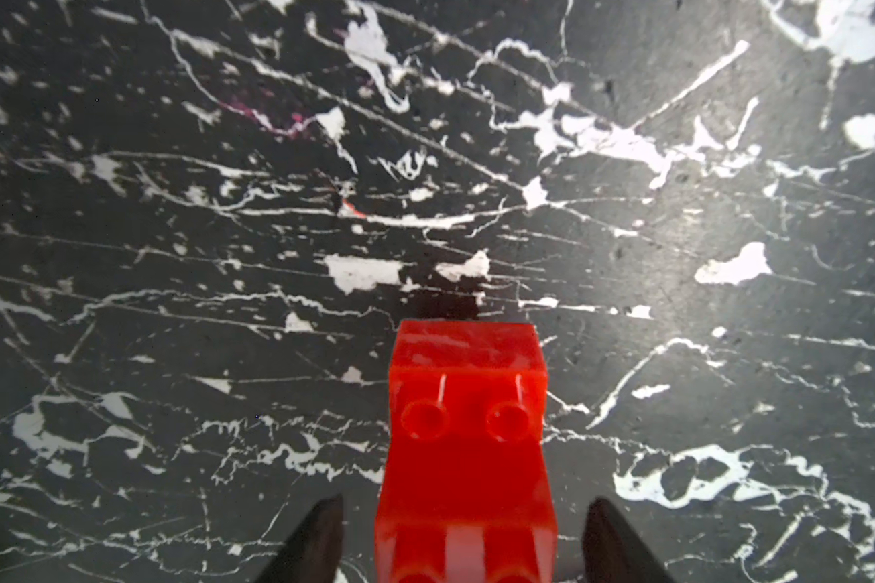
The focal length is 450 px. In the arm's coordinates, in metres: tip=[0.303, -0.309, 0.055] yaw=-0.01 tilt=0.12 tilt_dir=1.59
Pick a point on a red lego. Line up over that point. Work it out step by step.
Red lego: pixel (465, 526)
Going straight down, the gripper lands at: (466, 525)
Error right in the image ≈ 0.000 m
Error up in the image ≈ 0.015 m
Image right, in the arm's axes = (cos(yaw), sin(yaw)) = (cos(-0.01), sin(-0.01)) = (1.000, -0.010)
Image up, in the arm's axes = (-sin(yaw), cos(yaw)) = (0.010, 1.000)
Move = error right × image right + error up × image up = 0.000 × (1.000, -0.010) + 0.015 × (0.010, 1.000) = (0.000, 0.015) m
Target = tip + move = (0.303, -0.309) + (0.000, 0.015) = (0.303, -0.294) m
Distance to move = √(0.000² + 0.015²) = 0.015 m
Lined up to begin with (within 0.02 m)? 0.015 < 0.02, so yes
